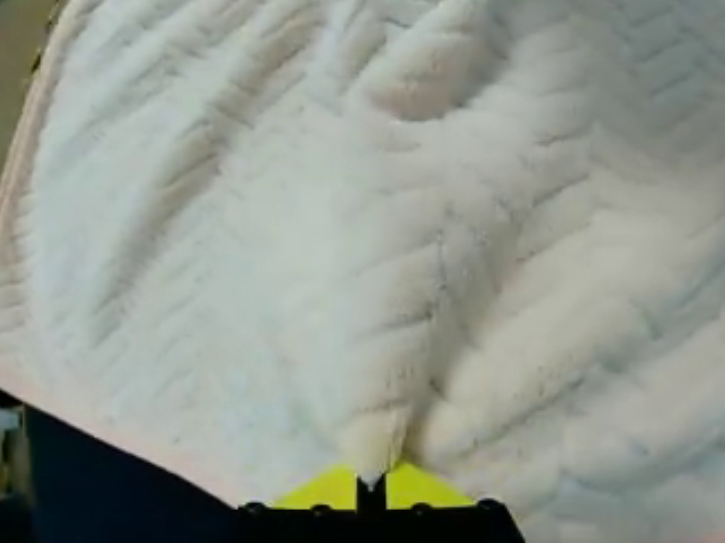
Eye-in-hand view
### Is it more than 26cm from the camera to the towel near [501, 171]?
No

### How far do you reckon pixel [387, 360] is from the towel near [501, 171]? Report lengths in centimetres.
About 6.8cm

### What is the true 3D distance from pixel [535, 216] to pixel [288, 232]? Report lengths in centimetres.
About 8.5cm

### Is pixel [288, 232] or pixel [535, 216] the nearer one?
Pixel [535, 216]

